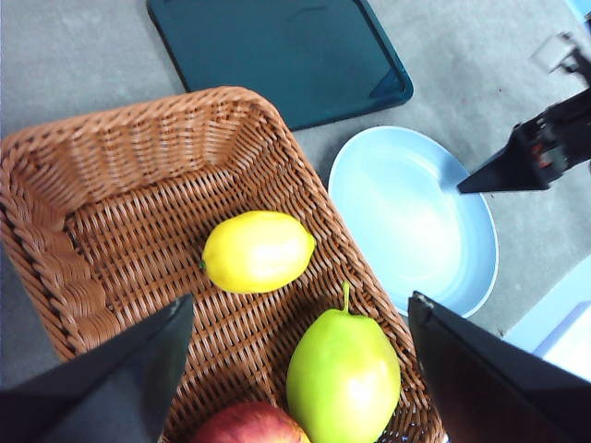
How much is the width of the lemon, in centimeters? Approx. 7.7 centimeters.
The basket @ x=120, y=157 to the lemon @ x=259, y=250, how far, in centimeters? Approx. 11.5 centimeters.
